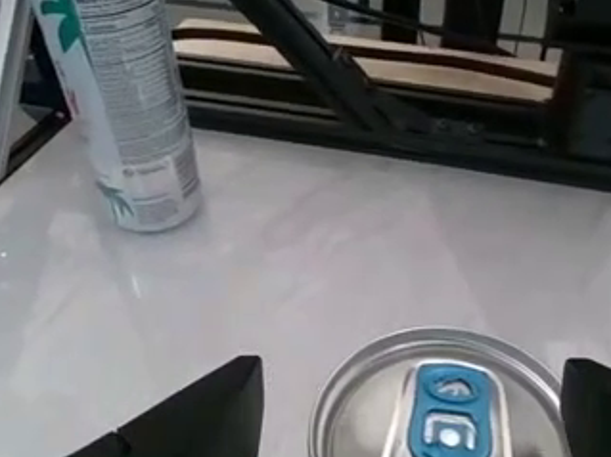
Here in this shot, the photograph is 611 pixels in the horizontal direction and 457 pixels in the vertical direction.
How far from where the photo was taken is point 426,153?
1.317ft

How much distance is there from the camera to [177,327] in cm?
30.8

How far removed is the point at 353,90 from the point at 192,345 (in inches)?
7.53

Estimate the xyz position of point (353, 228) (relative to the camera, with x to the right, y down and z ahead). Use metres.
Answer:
(0.029, 0.001, 0.359)

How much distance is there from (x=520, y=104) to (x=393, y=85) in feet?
0.29

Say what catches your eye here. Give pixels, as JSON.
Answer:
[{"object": "slim silver-and-blue drink can", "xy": [447, 446]}]

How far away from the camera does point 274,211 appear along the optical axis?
0.37m

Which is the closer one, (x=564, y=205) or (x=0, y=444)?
(x=0, y=444)

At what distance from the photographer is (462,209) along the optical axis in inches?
14.50

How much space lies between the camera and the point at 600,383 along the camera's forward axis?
0.287 feet

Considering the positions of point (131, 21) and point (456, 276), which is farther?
point (456, 276)

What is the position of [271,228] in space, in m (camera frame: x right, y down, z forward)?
(-0.019, 0.001, 0.362)

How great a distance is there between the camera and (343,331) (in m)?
0.30

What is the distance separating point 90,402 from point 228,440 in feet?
0.71

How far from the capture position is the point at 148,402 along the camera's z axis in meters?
0.28

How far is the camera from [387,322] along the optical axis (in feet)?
0.99

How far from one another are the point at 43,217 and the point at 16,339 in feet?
0.31
